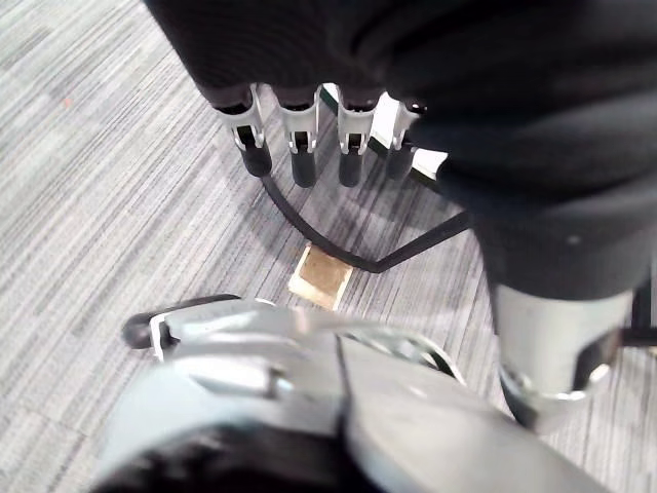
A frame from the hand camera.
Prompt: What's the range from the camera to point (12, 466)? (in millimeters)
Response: about 423 millimeters

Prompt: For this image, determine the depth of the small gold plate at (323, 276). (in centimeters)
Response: about 61.8 centimeters

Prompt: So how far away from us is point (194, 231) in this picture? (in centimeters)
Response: about 57.4 centimeters

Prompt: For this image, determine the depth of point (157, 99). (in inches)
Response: about 24.2 inches

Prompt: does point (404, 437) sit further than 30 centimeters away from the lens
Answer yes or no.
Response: no

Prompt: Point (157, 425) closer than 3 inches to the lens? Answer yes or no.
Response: no

